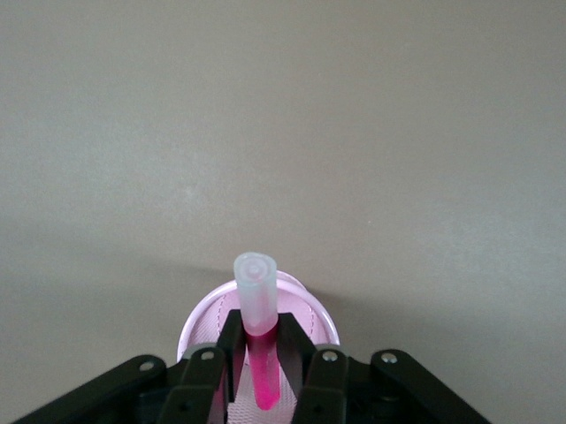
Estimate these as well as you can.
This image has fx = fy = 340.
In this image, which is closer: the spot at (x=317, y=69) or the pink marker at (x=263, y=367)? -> the pink marker at (x=263, y=367)
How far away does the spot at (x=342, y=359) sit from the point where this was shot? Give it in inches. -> approx. 4.4 inches
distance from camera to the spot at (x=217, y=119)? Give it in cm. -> approx. 29.4 centimetres
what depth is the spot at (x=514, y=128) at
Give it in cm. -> approx. 29.7 centimetres
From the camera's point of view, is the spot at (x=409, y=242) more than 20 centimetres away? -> yep
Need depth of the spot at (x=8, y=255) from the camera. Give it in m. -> approx. 0.282 metres
